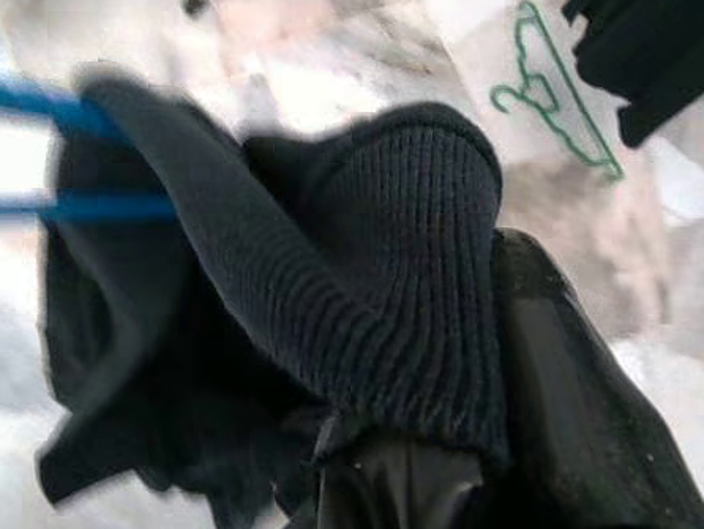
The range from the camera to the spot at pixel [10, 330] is 767 mm.
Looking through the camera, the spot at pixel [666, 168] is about 1065 mm away.
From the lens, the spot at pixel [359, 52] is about 1016 mm away.
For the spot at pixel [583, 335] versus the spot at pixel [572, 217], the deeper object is the spot at pixel [572, 217].
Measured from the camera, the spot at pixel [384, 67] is 1016 mm away.
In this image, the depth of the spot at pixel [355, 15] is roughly 1043 mm.
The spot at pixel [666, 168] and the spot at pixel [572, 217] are 218 mm apart.
